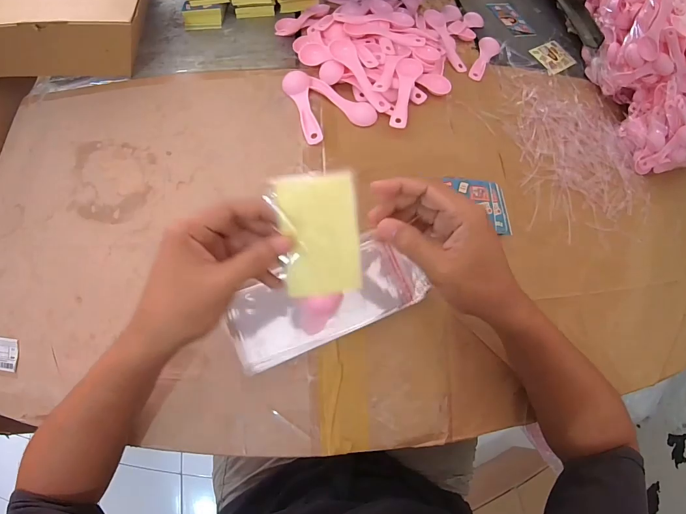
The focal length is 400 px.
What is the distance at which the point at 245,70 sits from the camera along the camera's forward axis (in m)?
0.48

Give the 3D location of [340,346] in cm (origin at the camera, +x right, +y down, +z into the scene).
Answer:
(-0.2, 8.6, 38.1)

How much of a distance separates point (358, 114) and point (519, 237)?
0.789 feet

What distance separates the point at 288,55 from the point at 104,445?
52.0 centimetres

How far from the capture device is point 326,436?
35.2 centimetres

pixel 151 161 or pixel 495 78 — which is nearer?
pixel 151 161

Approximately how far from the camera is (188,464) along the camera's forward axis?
106.7cm

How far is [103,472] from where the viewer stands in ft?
0.92

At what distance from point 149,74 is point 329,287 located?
41.0 cm

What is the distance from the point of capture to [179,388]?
348 millimetres

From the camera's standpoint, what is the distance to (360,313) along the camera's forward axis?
17.89 inches

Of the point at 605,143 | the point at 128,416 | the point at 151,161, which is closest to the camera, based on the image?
the point at 128,416

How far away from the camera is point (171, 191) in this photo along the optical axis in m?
0.41

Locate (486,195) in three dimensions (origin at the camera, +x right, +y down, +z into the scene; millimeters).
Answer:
(164, -66, 432)

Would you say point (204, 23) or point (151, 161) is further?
point (204, 23)

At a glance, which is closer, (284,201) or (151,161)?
(284,201)

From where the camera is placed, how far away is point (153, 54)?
0.48 m

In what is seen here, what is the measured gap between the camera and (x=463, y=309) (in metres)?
0.31

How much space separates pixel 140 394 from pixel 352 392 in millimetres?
193

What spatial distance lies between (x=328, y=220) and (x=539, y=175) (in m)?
0.32

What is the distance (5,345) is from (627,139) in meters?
0.89

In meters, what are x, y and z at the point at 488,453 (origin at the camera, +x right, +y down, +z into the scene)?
(0.431, 0.574, 1.013)

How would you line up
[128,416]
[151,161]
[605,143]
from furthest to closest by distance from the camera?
1. [605,143]
2. [151,161]
3. [128,416]
